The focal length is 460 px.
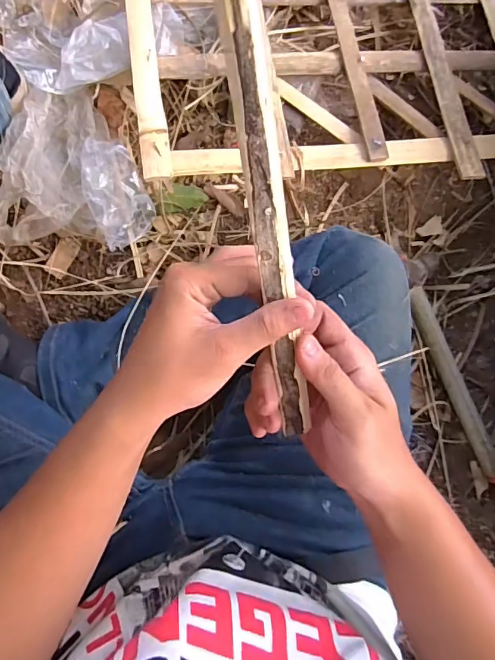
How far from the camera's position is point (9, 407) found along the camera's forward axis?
0.442 meters

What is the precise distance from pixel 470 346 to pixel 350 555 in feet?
1.107

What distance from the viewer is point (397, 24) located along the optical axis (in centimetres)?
62.9

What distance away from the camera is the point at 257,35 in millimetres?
197

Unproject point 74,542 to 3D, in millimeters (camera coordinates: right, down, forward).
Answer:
(-103, 121, 287)

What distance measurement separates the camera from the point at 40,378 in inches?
20.21

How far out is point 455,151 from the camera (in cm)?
54.3

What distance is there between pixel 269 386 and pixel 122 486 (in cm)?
11.1

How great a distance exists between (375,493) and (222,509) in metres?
0.218

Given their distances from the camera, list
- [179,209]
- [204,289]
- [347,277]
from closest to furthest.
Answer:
1. [204,289]
2. [347,277]
3. [179,209]

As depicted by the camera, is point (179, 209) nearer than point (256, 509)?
No

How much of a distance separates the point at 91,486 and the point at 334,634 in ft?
0.647

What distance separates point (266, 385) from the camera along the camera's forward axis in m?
0.283

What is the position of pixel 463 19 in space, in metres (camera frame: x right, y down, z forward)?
(0.326, -0.475, 0.657)

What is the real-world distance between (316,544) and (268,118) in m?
0.387

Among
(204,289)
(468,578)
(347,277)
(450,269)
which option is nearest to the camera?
(204,289)

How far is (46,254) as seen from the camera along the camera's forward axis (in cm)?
58.0

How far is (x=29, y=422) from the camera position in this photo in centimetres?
45.0

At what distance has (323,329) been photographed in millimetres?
294

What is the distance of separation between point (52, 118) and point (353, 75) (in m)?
0.386

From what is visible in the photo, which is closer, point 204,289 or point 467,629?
point 204,289

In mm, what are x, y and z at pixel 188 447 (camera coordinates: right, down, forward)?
(-77, 137, 599)

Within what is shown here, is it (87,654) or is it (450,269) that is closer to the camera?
(87,654)
